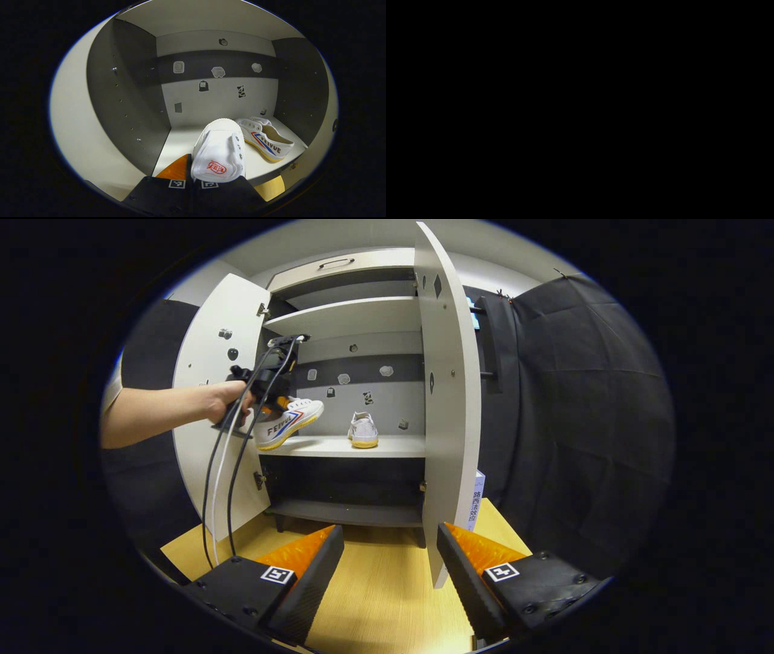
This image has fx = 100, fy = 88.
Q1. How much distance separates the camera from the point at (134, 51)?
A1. I'd say 142 mm.

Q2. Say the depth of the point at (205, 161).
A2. It's 96 mm away.

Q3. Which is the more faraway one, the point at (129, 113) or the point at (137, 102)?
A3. I think the point at (137, 102).

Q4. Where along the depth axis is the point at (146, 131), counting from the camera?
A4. 192 mm from the camera.

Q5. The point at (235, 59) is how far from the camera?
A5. Roughly 274 mm from the viewpoint.

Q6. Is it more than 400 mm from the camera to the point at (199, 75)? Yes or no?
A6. no

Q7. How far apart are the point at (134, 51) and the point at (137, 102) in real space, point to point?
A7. Around 131 mm.

